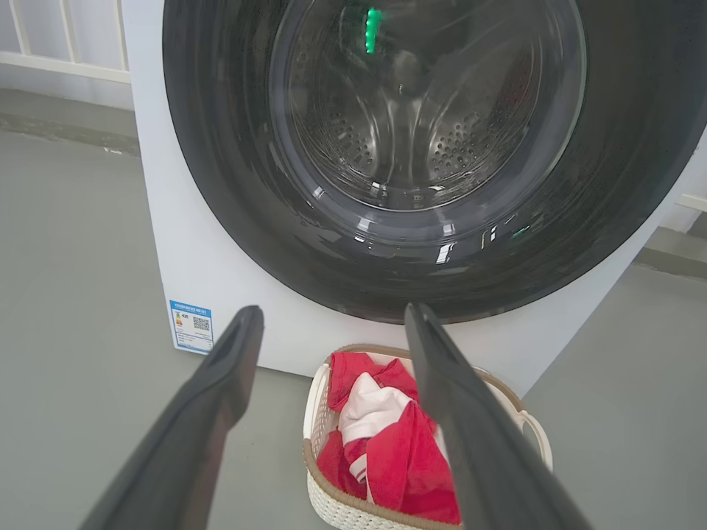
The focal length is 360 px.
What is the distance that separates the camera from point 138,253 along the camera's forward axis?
0.765m

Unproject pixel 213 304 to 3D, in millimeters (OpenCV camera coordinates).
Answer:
(-213, 59, 530)

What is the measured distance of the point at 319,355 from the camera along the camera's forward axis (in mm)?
592

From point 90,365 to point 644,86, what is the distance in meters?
0.790

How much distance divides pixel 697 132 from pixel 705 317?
4.328 ft

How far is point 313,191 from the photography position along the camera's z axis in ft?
1.491

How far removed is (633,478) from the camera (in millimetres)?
647

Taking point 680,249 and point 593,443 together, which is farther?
point 680,249

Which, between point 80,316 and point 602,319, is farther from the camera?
point 602,319

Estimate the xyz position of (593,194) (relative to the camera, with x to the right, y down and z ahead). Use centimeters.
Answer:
(25.2, -7.4, 38.8)

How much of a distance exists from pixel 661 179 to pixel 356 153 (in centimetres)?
31.0

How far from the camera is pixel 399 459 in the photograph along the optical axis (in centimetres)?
45.1

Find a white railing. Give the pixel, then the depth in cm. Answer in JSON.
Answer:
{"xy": [9, 60], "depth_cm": 97.4}

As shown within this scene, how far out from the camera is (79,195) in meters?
0.870

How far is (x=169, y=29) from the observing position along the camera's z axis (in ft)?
1.005

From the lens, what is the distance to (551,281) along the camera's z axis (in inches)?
16.59

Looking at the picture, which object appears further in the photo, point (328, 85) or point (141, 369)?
point (141, 369)

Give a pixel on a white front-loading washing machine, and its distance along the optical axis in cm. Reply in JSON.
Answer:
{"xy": [215, 251], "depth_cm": 47.8}

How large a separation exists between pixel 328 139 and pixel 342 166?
0.037 meters
